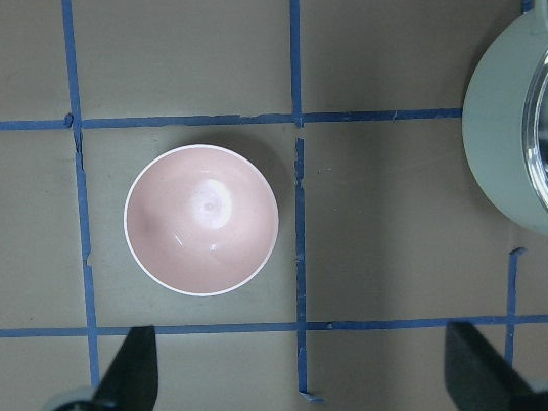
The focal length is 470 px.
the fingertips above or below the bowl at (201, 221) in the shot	Below.
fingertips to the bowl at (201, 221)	36.9 centimeters.
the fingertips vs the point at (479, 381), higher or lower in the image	Higher.
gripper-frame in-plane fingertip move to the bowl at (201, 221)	Left: 7.9 centimeters, then down: 4.2 centimeters.
